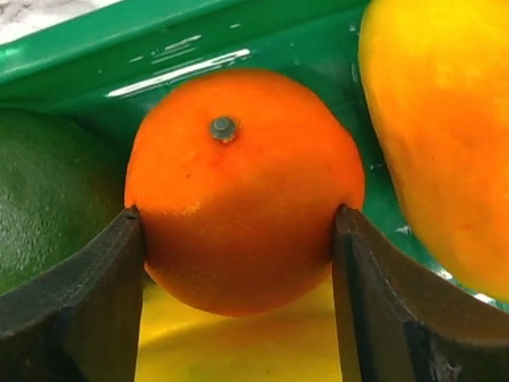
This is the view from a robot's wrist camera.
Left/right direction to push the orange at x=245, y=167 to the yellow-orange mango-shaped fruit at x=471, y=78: right.
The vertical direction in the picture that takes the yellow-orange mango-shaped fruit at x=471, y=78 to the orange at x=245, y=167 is down.
